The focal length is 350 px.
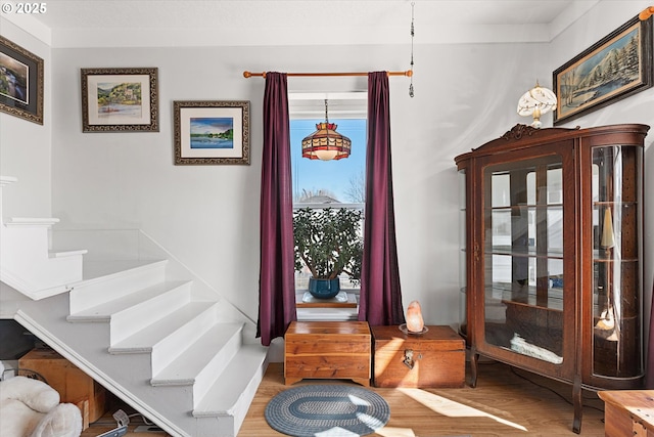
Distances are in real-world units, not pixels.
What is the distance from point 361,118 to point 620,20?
180 centimetres

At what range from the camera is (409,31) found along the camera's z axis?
2.77 m

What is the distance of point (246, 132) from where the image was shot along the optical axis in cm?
278

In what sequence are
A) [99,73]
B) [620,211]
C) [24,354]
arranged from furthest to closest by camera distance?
1. [99,73]
2. [24,354]
3. [620,211]

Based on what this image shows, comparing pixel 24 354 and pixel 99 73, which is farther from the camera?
pixel 99 73

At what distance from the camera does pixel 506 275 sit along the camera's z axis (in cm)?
222

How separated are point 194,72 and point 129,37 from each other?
58 cm

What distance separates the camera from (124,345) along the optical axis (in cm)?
185

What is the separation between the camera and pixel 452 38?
276 cm

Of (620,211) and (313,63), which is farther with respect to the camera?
(313,63)

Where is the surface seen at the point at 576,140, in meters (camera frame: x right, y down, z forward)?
(1.32, -0.41, 1.85)

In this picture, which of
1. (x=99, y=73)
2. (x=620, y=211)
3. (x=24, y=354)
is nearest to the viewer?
(x=620, y=211)

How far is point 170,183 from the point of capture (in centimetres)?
283

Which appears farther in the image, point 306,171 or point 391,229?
point 306,171

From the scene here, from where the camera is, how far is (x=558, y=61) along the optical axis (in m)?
2.63

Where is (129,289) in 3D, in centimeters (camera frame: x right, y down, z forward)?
(-131, 47, 231)

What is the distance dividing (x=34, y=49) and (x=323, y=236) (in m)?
2.63

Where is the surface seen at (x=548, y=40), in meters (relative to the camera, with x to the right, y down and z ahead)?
(1.73, -1.39, 2.72)

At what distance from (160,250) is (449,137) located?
2493 millimetres

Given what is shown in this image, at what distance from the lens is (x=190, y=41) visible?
278cm

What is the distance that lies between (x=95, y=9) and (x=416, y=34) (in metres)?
2.40

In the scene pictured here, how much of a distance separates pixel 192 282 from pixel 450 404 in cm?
206

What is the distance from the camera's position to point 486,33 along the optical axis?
2.75m
